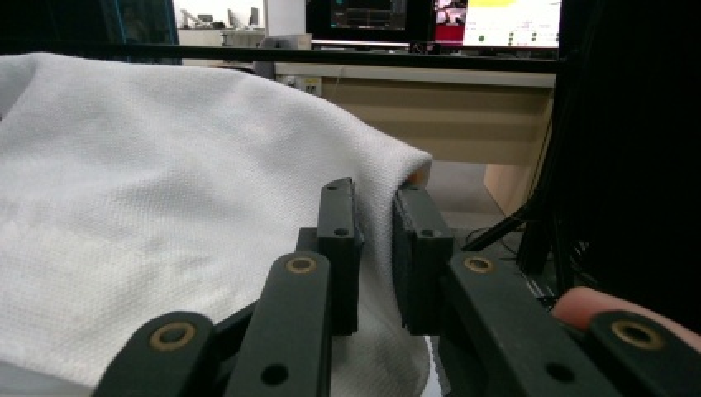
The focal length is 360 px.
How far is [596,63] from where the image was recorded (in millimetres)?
1082

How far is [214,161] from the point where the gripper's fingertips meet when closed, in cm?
9.6

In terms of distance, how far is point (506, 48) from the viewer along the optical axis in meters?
1.796

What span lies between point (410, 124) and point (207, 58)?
88.8 cm

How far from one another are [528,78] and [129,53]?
151.9 centimetres

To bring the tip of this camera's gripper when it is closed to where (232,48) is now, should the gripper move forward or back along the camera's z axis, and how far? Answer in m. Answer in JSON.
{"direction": "forward", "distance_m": 1.029}

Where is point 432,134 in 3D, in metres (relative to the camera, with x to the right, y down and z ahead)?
(0.383, -0.291, 1.659)

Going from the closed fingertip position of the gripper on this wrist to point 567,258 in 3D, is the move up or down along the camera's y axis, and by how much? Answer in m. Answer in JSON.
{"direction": "down", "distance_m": 0.210}

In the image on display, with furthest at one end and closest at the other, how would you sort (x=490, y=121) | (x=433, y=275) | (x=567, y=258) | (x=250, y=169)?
(x=490, y=121), (x=567, y=258), (x=250, y=169), (x=433, y=275)

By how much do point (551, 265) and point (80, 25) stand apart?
2.029 m

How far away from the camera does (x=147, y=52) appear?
46.42 inches

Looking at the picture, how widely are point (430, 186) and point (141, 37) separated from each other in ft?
5.747

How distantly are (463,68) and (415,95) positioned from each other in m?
0.426

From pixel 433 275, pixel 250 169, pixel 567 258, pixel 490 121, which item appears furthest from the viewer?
pixel 490 121

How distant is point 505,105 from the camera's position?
1.587 metres

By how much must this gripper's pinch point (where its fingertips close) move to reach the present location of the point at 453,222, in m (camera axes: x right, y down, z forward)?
(0.538, 0.122, 1.771)

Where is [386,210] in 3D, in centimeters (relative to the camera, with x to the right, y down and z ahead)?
(1.0, 0.4, 10.2)

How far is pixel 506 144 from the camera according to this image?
167.3 cm

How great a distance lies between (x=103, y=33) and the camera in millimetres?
1322

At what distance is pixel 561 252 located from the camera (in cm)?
127.7

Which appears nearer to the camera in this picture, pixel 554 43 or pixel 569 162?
pixel 569 162

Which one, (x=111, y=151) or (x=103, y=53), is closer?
(x=111, y=151)

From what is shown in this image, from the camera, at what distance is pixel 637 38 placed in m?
1.011

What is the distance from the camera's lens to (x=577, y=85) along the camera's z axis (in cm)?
113.2

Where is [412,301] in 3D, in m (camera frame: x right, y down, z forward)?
(0.014, 0.024, 0.081)

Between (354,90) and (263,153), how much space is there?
147.4 centimetres

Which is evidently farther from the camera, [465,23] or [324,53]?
[465,23]
